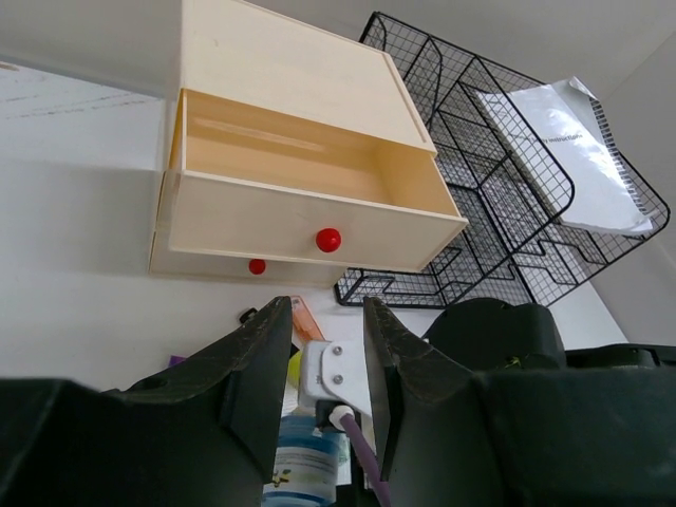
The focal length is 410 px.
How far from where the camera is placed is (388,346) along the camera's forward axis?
0.310ft

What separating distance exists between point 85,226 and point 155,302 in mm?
119

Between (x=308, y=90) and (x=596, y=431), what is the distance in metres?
0.362

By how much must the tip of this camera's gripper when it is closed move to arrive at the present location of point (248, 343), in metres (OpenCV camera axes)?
(-0.016, 0.004, -0.052)

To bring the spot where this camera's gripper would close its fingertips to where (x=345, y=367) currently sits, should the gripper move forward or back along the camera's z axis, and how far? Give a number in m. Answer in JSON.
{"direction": "forward", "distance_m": 0.107}

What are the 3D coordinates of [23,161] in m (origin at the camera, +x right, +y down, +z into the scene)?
(-0.362, -0.112, 0.466)

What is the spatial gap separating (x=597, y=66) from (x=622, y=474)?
0.976 meters

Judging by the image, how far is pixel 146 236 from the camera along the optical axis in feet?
1.569

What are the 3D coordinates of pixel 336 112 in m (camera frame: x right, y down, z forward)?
(-0.004, -0.125, 0.352)

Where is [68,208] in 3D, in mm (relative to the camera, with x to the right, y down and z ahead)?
(-303, -56, 455)

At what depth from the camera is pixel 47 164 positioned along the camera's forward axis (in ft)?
1.564

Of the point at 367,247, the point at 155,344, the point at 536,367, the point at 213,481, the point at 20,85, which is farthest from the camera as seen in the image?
the point at 20,85

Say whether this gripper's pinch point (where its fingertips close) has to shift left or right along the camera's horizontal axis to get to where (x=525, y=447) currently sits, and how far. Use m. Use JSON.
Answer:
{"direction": "right", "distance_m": 0.019}

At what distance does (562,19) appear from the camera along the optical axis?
0.694m

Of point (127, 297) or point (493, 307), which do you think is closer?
point (493, 307)

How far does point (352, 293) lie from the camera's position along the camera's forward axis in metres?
0.534

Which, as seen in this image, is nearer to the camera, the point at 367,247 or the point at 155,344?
the point at 367,247

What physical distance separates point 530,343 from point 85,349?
1.240 feet

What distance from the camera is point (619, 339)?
0.790 meters

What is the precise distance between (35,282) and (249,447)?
1.359 ft

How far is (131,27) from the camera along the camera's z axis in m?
0.568

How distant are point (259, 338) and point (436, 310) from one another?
54.4 centimetres

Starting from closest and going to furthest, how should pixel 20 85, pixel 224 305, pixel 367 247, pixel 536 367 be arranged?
pixel 536 367
pixel 367 247
pixel 224 305
pixel 20 85

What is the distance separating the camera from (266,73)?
0.342m

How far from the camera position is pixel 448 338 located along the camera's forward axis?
24.2cm

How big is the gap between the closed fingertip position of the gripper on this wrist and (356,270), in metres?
0.443
